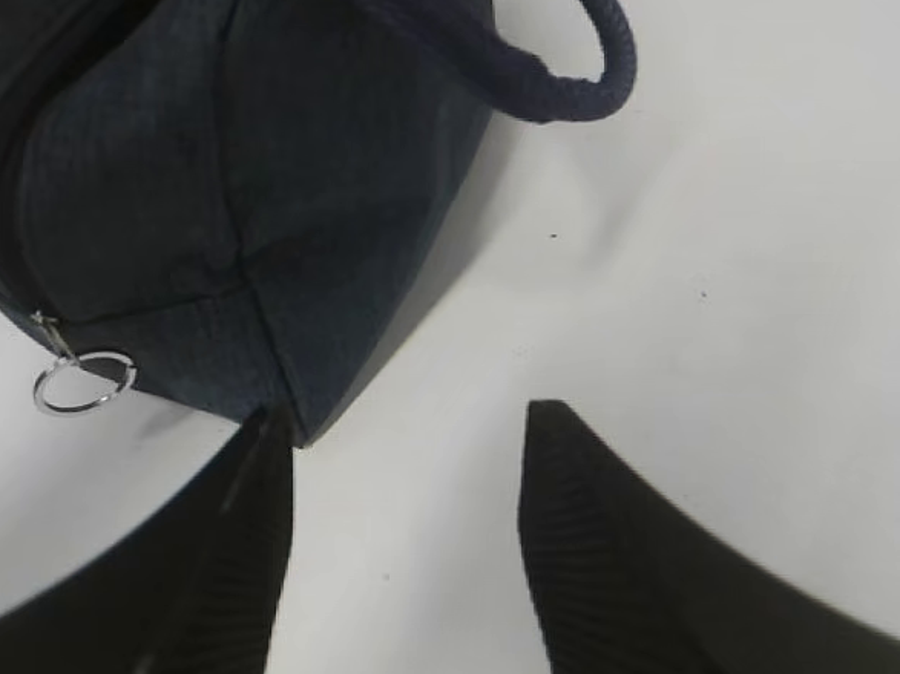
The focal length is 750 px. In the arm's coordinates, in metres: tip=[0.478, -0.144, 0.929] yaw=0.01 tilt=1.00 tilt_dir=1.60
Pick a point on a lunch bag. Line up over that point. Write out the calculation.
Lunch bag: at (301, 155)
Where the gripper would land: (413, 623)
Error right in the image ≈ -0.026 m
Error up in the image ≈ 0.092 m
Image right, in the arm's axes = (cos(yaw), sin(yaw)) = (cos(0.01), sin(0.01)) = (1.000, 0.010)
Image up, in the arm's axes = (-sin(yaw), cos(yaw)) = (-0.010, 1.000)
Move = error right * image right + error up * image up = -0.026 * (1.000, 0.010) + 0.092 * (-0.010, 1.000) = (-0.027, 0.092) m
New position = tip + move = (0.478, -0.144) + (-0.027, 0.092) = (0.451, -0.052) m
Length of the move = sqrt((-0.027)^2 + 0.092^2) = 0.096 m
Lined up before the move (within 0.02 m)? 0.096 >= 0.02, so no
